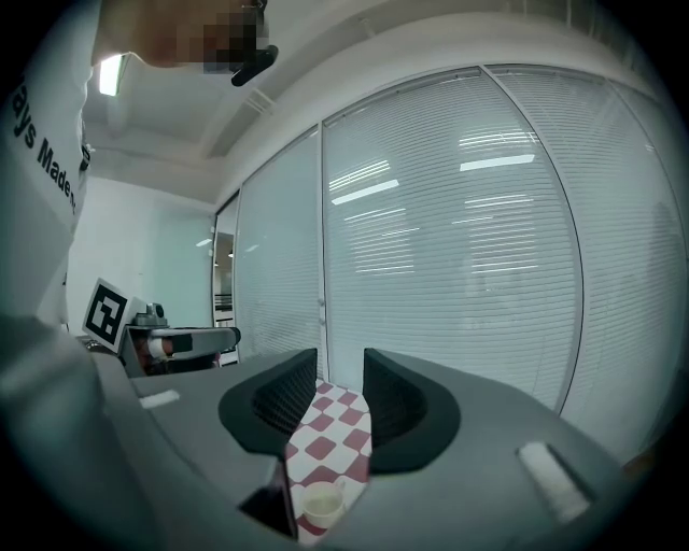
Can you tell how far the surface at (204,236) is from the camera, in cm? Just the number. 211.8
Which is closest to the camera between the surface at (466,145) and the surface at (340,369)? surface at (466,145)
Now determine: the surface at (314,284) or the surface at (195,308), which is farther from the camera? surface at (195,308)
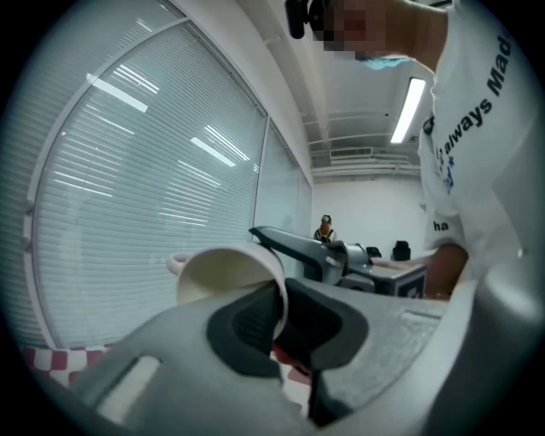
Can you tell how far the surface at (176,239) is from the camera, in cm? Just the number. 48.8
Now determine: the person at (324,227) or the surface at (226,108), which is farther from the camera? person at (324,227)
